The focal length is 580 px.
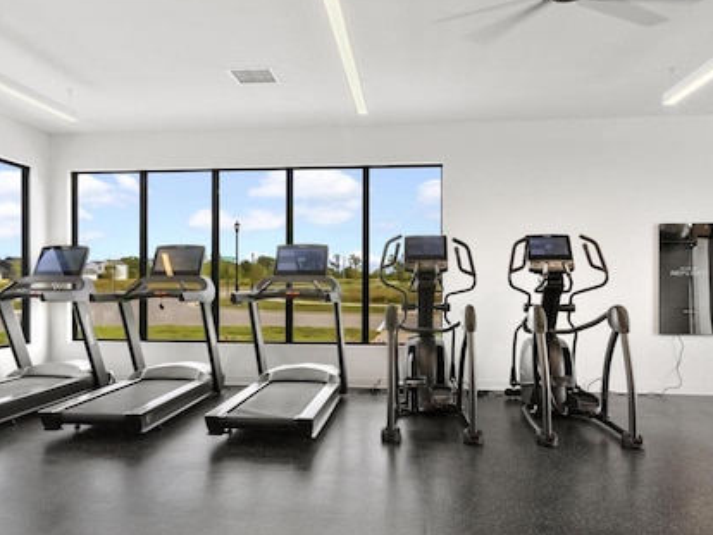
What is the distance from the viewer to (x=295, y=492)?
3.60 meters

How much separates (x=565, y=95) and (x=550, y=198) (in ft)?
4.50

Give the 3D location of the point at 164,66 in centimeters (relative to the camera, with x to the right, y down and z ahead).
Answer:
(-176, -183, 522)

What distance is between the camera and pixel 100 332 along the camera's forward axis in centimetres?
872

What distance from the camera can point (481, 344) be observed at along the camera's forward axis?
7148 millimetres

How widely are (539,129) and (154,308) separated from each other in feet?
18.8

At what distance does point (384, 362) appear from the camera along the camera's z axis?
7274 millimetres

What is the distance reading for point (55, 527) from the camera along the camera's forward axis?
9.90 ft

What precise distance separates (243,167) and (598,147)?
4396mm

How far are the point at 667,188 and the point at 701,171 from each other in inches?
16.6

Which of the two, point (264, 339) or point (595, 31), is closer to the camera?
point (595, 31)

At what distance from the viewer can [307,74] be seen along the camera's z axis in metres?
5.47

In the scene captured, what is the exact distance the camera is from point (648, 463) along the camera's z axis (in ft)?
14.2

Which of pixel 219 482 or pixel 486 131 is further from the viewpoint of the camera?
pixel 486 131

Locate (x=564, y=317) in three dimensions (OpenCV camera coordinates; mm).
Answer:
(2447, 597, 6982)

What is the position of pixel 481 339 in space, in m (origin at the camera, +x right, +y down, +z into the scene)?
(1.51, 0.89, 7.14)

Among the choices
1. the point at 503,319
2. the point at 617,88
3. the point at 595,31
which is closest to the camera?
the point at 595,31

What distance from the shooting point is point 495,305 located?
7152mm

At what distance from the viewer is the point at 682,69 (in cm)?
552

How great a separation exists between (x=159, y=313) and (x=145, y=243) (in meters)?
1.22

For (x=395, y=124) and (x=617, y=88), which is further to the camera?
(x=395, y=124)

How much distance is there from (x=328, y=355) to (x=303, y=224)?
1.74 metres

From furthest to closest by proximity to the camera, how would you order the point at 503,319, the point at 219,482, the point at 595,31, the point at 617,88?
1. the point at 503,319
2. the point at 617,88
3. the point at 595,31
4. the point at 219,482
